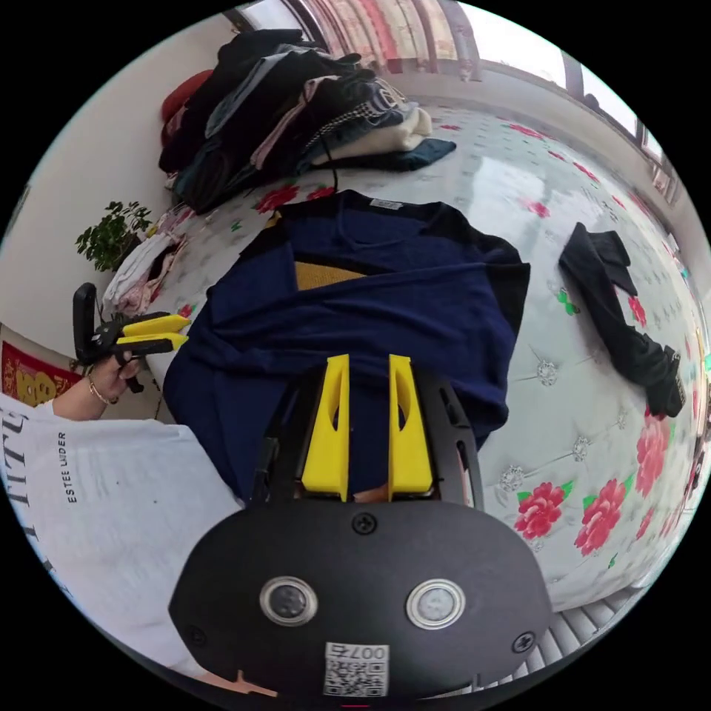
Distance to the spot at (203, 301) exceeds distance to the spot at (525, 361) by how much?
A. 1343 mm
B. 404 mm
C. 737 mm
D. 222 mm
D
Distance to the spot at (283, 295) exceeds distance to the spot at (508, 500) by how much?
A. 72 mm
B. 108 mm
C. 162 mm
C
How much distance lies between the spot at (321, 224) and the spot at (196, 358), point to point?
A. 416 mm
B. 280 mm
A
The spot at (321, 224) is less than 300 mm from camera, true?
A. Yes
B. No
B
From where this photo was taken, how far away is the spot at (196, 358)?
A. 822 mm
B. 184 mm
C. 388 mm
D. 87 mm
C
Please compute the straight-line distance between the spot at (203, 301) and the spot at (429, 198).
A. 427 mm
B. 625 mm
B
